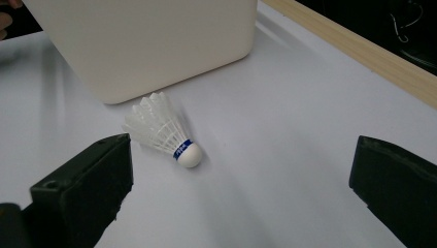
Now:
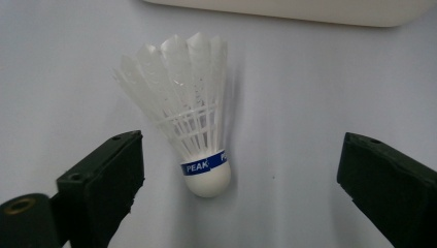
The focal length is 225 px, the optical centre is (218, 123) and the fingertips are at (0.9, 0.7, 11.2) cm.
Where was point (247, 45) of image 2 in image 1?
[181, 99]
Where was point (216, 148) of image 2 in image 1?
[185, 138]
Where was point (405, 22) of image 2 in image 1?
[249, 49]
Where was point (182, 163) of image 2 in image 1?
[173, 153]
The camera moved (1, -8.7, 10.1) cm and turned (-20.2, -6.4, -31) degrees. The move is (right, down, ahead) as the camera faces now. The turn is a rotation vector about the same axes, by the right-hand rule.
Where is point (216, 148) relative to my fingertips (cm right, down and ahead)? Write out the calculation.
Match in image 1: (185, 138)
Lens distortion: small
Corrected for the turn = (185, 138) rotated by (20.2, 6.4, 31) degrees = (227, 47)
Disparity in y = 47 - 148 = -101 px
Pixels from centre = 47 - 123 = -76 px
Depth = (focal length * move down - pixels from centre * move ahead) / disparity = (225 * (-8.7) - (-76) * 10.1) / (-101) = (-1957.5 - (-767.6)) / (-101) = -1189.9 / (-101) = 11.8 cm
Right of the camera = (x - centre x) * depth / focal length = (216 - 218) * 11.8 / 225 = -0.1 cm
Down from the camera = (y - centre y) * depth / focal length = (148 - 123) * 11.8 / 225 = 1.3 cm
Offset = (right, down, depth) - fingertips = (-0.1, 1.3, 11.8) - (0.9, 0.7, 11.2) = (-1.0, 0.6, 0.6) cm
Would closing now pinch that exact spot? yes
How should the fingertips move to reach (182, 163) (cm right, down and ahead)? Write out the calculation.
Match in image 1: (173, 153)
Lens distortion: small
Corrected for the turn = (173, 153) rotated by (20.2, 6.4, 31) degrees = (209, 55)
Disparity in y = 55 - 163 = -108 px
Pixels from centre = 55 - 123 = -68 px
Depth = (focal length * move down - pixels from centre * move ahead) / disparity = (225 * (-8.7) - (-68) * 10.1) / (-108) = (-1957.5 - (-686.8)) / (-108) = -1270.7 / (-108) = 11.8 cm
Right of the camera = (x - centre x) * depth / focal length = (182 - 218) * 11.8 / 225 = -1.9 cm
Down from the camera = (y - centre y) * depth / focal length = (163 - 123) * 11.8 / 225 = 2.1 cm
Offset = (right, down, depth) - fingertips = (-1.9, 2.1, 11.8) - (0.9, 0.7, 11.2) = (-2.8, 1.4, 0.6) cm
Would closing now pinch that exact spot? maybe
